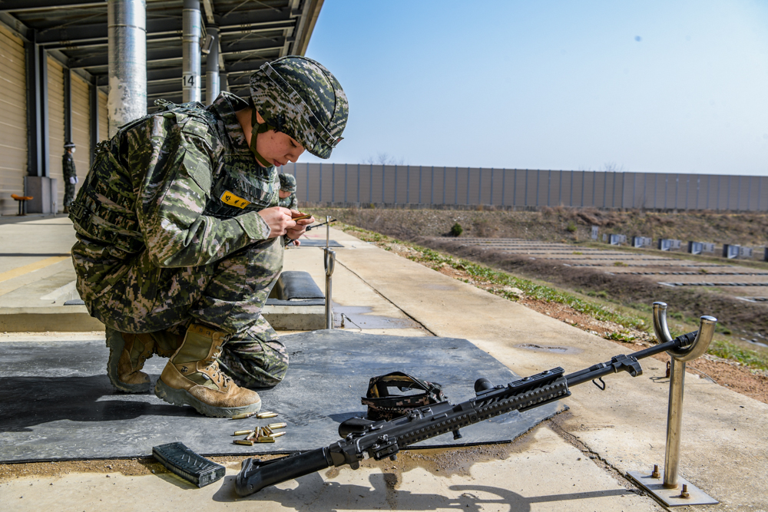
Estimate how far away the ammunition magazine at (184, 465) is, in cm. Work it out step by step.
Edges: (155, 446), (217, 480)
Actual size ≈ 24.5 cm
Size in the image = √((217 − 155)² + (480 − 446)²) = 71 px
Focal length ≈ 570 px
Distance from the camera = focal length × actual size ÷ size in the image = 570 × 24.5 ÷ 71 = 196.7 cm
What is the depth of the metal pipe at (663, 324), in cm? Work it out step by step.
Edges: (657, 301), (665, 342)
Actual size ≈ 14.6 cm
Size in the image = √((665 − 657)² + (342 − 301)²) = 42 px
Distance from the camera = focal length × actual size ÷ size in the image = 570 × 14.6 ÷ 42 = 198.1 cm
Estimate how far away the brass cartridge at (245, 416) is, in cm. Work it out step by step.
Edges: (231, 417), (255, 414)
Actual size ≈ 10.4 cm
Size in the image = √((255 − 231)² + (417 − 414)²) = 24 px
Distance from the camera = focal length × actual size ÷ size in the image = 570 × 10.4 ÷ 24 = 247.0 cm
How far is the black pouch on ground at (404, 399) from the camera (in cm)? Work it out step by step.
Edges: (367, 412), (441, 386)
Actual size ≈ 32.7 cm
Size in the image = √((441 − 367)² + (412 − 386)²) = 78 px
Distance from the camera = focal length × actual size ÷ size in the image = 570 × 32.7 ÷ 78 = 239.0 cm
